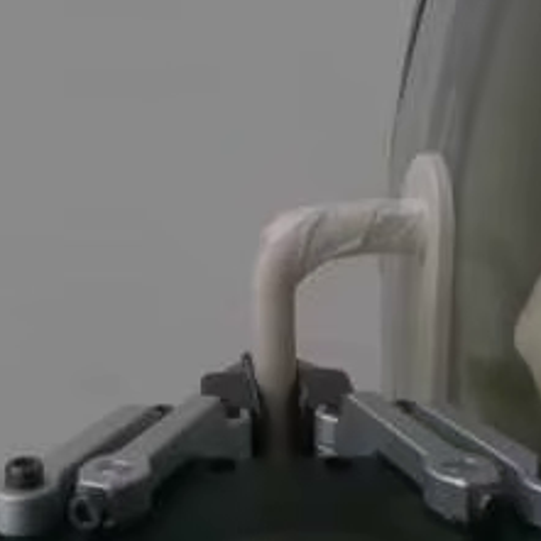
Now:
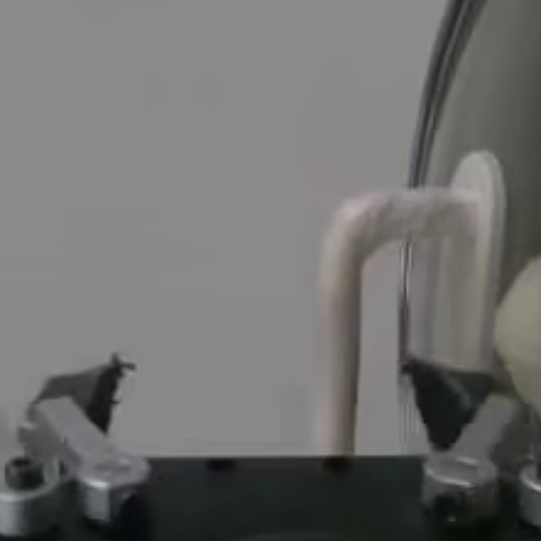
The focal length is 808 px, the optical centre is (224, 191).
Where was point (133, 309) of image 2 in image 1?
[129, 310]
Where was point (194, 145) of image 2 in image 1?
[187, 134]
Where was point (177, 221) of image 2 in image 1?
[172, 215]
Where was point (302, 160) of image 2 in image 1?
[301, 144]
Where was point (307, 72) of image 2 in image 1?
[303, 50]
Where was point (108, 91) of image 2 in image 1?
[93, 80]
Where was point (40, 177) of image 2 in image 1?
[25, 175]
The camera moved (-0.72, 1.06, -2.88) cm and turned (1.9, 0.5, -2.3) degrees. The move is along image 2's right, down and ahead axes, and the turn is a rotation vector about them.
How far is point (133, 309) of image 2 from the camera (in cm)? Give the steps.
In image 1: (129, 310)
Lens distortion: small
With the camera's turn undone = (129, 310) rotated by (-1.9, -0.5, 2.3) degrees = (116, 334)
Parallax in y = 334 - 309 = 25 px
Pixels from centre = 334 - 191 = 143 px
Depth = (focal length * move down - pixels from centre * move ahead) / parallax = (808 * 1.06 - 143 * (-2.88)) / 25 = (856.48 - (-411.84)) / 25 = 1268.32 / 25 = 50.7 cm
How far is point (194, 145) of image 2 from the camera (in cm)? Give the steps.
In image 1: (187, 134)
Lens distortion: small
With the camera's turn undone = (187, 134) rotated by (-1.9, -0.5, 2.3) degrees = (182, 159)
Parallax in y = 159 - 145 = 14 px
Pixels from centre = 159 - 191 = -32 px
Depth = (focal length * move down - pixels from centre * move ahead) / parallax = (808 * 1.06 - (-32) * (-2.88)) / 14 = (856.48 - 92.16) / 14 = 764.32 / 14 = 54.6 cm
